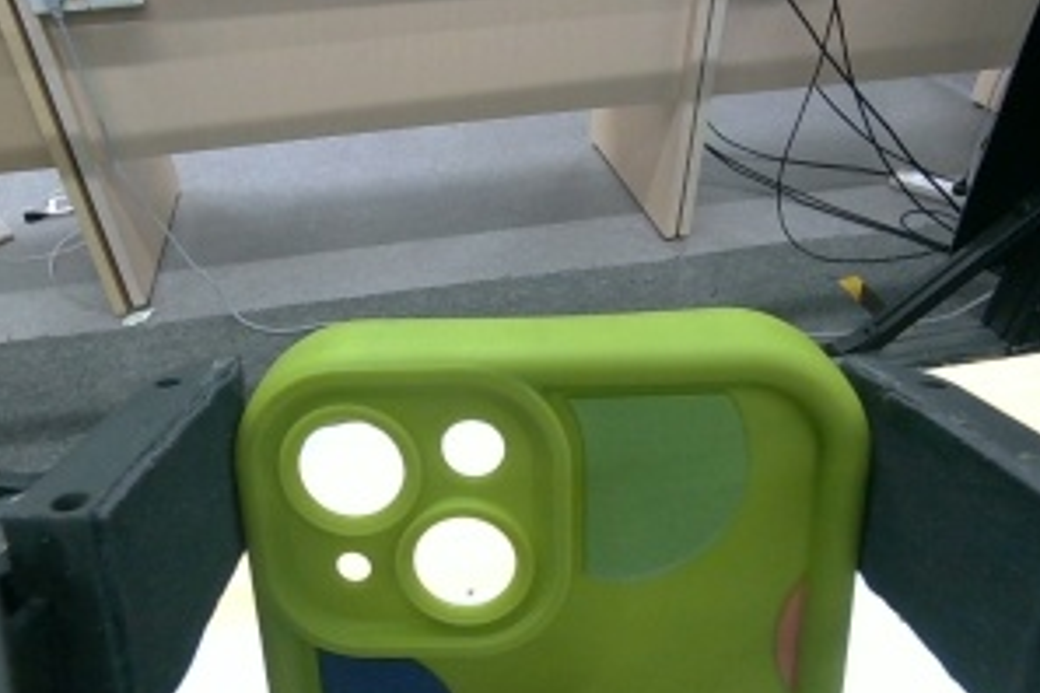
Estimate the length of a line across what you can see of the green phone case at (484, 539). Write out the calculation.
Real span ≈ 7.1 cm
Edge pixels: (250, 539), (856, 539)
Span in the image = 856 − 250 = 606 px
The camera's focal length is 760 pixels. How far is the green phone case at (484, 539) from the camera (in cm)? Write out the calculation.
Depth = focal length × real span ÷ span in the image = 760 × 7.1 ÷ 606 = 8.9 cm
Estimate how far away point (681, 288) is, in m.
1.557
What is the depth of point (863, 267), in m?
1.574
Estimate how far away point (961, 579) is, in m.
0.075
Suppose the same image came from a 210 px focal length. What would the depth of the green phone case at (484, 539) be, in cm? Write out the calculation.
Depth = focal length × real span ÷ span in the image = 210 × 7.1 ÷ 606 = 2.5 cm
